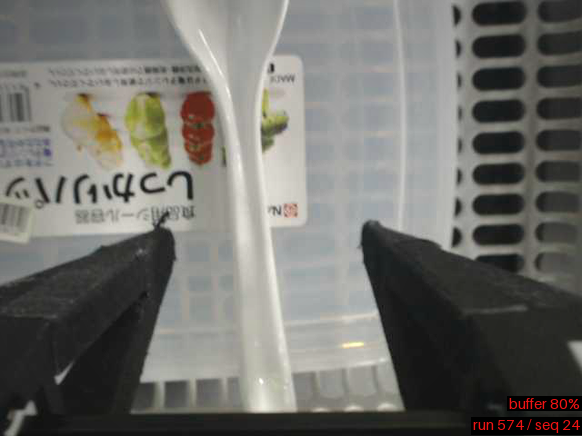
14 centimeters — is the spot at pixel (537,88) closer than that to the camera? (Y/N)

N

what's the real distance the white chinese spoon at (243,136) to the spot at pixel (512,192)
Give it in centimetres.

around 15.1 centimeters

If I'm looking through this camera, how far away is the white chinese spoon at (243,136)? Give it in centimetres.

around 17.6 centimeters

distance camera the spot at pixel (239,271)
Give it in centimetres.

around 17.8 centimeters

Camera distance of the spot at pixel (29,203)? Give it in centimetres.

around 17.8 centimeters

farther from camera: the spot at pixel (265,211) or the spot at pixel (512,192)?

the spot at pixel (512,192)

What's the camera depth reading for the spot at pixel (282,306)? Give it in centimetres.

around 18.9 centimeters

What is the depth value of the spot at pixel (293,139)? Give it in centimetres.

around 18.1 centimeters

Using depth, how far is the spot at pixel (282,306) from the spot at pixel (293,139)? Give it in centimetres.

around 5.4 centimeters

